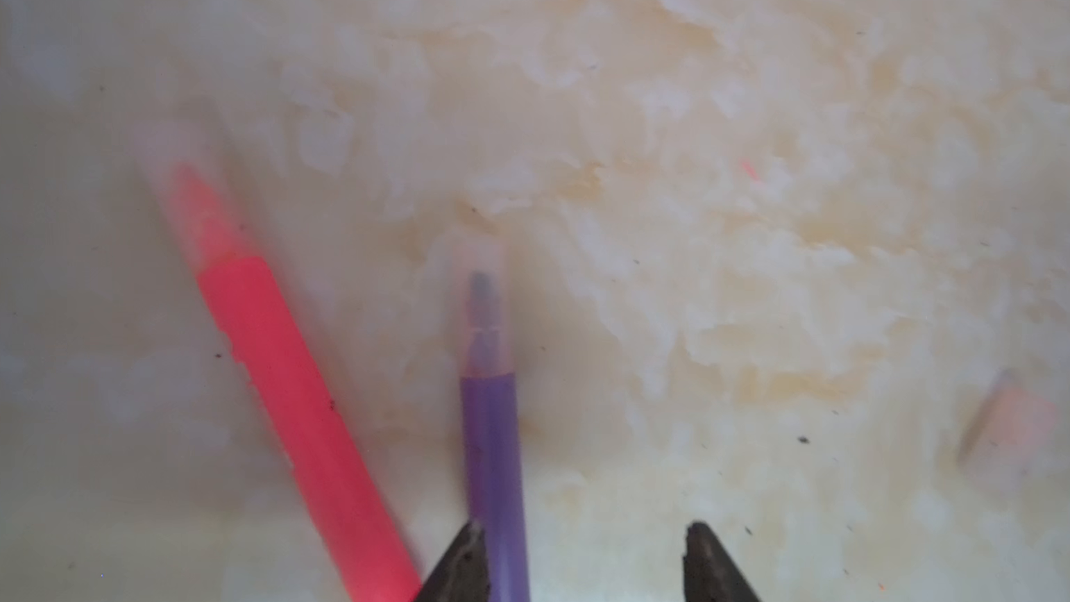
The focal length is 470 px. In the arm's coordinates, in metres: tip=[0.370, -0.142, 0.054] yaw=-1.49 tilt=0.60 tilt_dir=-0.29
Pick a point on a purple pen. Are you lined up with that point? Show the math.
Purple pen: pixel (494, 446)
Spot straight below the gripper: (540, 482)
Gap right in the image: about -0.015 m
Gap up in the image: about 0.013 m
Image right, in the arm's axes = (cos(yaw), sin(yaw)) = (cos(-1.49), sin(-1.49)) = (0.081, -0.997)
Image up, in the arm's axes = (-sin(yaw), cos(yaw)) = (0.997, 0.081)
Move = gap right * image right + gap up * image up = -0.015 * (0.081, -0.997) + 0.013 * (0.997, 0.081) = (0.012, 0.016) m
Target = tip + move = (0.370, -0.142) + (0.012, 0.016) = (0.382, -0.126) m
Length of the move = sqrt(0.012^2 + 0.016^2) = 0.02000 m
Lined up (within 0.02 m)? 0.02000 >= 0.02, so no
